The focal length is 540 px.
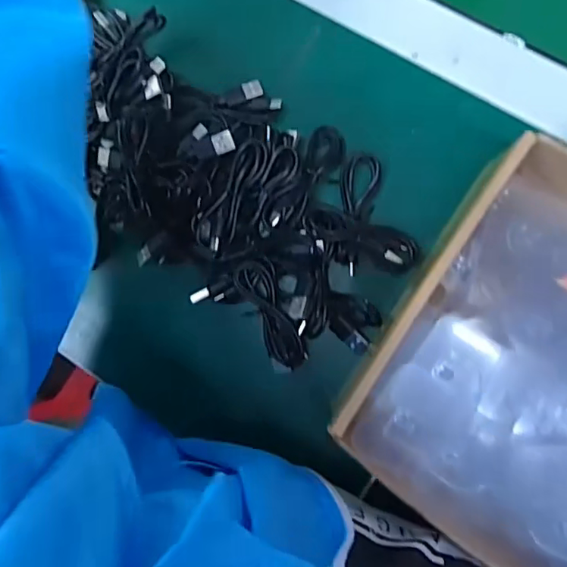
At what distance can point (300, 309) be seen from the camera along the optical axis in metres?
0.339

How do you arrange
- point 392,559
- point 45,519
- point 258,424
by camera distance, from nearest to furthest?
point 45,519 < point 392,559 < point 258,424

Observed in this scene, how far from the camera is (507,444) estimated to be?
293mm

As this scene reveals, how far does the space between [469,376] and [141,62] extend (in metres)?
0.277

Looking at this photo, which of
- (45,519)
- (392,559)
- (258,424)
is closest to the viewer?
(45,519)

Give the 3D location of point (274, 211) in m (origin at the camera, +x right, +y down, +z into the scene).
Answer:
(-0.006, -0.048, 0.347)

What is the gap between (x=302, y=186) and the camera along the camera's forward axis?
34.5 centimetres

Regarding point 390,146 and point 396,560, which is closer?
point 396,560

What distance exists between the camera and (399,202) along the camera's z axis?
35.7 centimetres

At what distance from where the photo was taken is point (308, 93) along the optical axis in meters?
0.358

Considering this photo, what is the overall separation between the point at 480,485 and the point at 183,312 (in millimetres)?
201

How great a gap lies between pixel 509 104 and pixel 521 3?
0.558 ft

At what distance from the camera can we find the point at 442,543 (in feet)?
0.955

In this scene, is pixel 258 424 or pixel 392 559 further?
pixel 258 424

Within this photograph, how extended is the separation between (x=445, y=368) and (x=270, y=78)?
0.221 metres

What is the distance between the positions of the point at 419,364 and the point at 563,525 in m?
0.103

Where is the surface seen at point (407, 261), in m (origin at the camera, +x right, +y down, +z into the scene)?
(0.078, -0.015, 0.347)

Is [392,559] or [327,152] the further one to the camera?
[327,152]

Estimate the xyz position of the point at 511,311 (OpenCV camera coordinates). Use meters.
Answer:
(0.131, 0.015, 0.319)

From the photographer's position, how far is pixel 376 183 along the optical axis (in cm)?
35.6

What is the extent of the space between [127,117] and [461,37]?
0.226m

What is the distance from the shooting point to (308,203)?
13.65 inches

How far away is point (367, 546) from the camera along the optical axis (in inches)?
10.77
